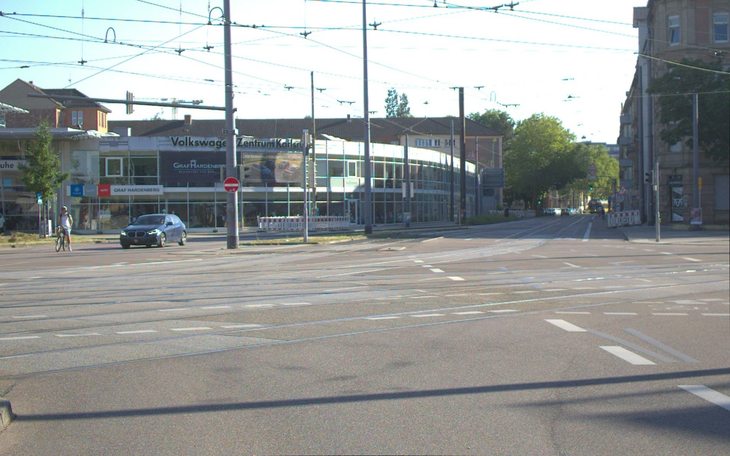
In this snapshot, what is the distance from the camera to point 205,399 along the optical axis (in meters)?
10.5

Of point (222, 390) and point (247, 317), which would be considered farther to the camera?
point (247, 317)

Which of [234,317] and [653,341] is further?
[234,317]

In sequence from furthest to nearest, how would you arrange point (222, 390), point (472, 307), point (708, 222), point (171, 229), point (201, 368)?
point (708, 222) > point (171, 229) > point (472, 307) > point (201, 368) > point (222, 390)

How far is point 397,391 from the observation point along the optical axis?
1133 cm

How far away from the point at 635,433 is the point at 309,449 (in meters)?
2.44

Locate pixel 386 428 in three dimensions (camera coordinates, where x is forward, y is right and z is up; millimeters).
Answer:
(9452, 175, -1482)

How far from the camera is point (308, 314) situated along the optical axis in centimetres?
1884

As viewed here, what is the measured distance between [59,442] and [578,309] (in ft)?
39.0

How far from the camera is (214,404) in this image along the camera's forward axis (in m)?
10.3

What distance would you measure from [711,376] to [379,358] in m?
3.31

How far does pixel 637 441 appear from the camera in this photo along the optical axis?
9068mm

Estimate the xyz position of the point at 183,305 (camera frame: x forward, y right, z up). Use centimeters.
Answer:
(2081, -286, -130)

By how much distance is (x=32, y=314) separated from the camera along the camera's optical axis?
1940 cm

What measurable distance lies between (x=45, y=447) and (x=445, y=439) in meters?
2.70

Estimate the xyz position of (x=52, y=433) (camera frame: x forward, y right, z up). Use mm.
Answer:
(9010, -2143, -1443)

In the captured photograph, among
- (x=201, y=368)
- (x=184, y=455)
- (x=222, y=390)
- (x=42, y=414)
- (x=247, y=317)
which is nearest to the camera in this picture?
(x=184, y=455)

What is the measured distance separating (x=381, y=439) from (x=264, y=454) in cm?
98

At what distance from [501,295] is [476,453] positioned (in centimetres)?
1399

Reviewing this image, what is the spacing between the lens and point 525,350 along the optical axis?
14331 millimetres

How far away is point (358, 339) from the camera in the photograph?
15.2 m

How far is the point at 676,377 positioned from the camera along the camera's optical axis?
40.9 ft

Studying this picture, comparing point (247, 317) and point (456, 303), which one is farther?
point (456, 303)
